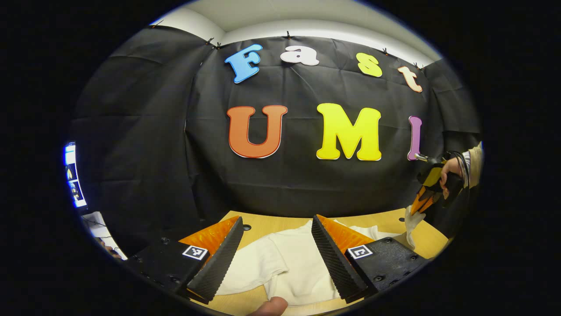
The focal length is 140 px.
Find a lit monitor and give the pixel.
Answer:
(72,176)

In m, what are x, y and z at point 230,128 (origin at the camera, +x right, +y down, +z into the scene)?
(-0.248, -0.185, 0.656)

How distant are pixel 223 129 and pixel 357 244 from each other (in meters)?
0.725

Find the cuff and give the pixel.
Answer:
[411, 221]

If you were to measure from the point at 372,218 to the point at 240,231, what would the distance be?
71.5 centimetres

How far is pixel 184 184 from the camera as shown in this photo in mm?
657

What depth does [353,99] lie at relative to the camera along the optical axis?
0.563 m

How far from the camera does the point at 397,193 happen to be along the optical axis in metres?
0.581

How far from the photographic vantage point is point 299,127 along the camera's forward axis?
609 mm

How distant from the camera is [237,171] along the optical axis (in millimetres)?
657

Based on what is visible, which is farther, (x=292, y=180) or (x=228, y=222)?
(x=292, y=180)

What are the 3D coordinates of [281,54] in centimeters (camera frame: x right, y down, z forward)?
(0.6, -71.5, 60.4)

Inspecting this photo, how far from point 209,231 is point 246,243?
0.455m

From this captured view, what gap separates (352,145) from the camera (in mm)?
572

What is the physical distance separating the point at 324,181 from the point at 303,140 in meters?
0.234

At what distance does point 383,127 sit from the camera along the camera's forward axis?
54.6 centimetres

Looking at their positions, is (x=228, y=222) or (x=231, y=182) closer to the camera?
(x=228, y=222)

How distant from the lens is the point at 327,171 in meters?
0.602

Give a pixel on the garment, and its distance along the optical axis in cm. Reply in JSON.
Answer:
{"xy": [289, 263], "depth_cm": 31.9}

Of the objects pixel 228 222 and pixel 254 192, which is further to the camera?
pixel 254 192
